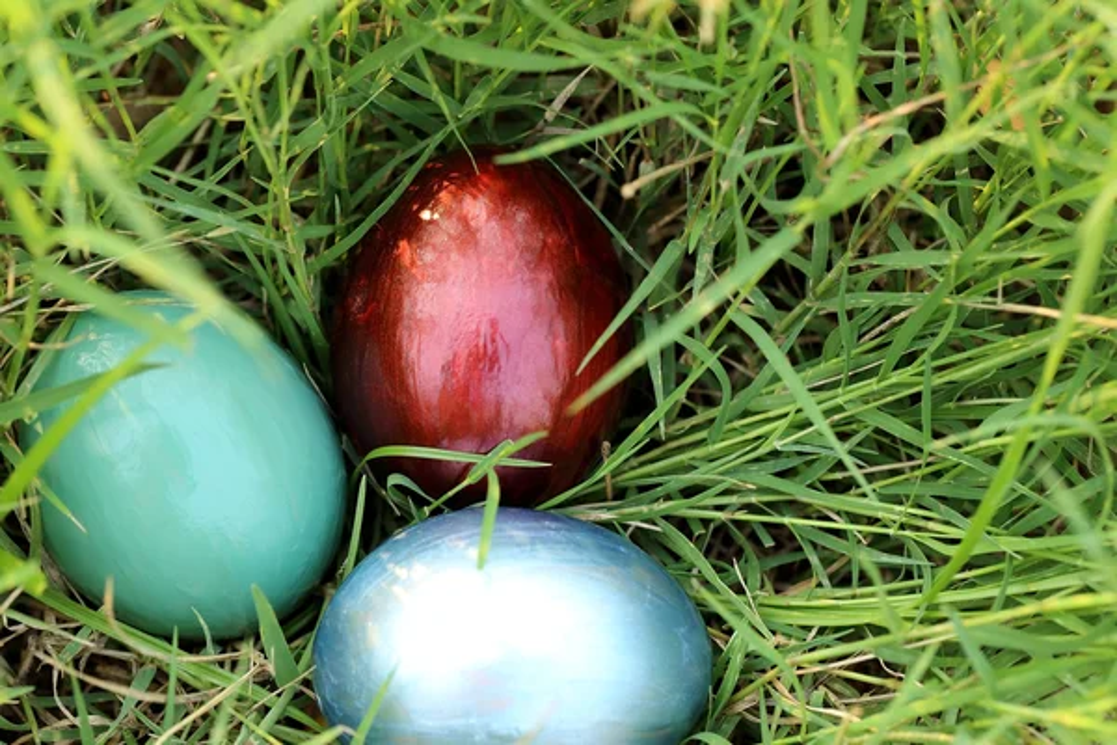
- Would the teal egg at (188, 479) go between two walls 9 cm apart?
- yep
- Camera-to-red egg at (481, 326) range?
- roughly 26.9 cm
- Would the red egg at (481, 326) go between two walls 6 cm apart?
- yep
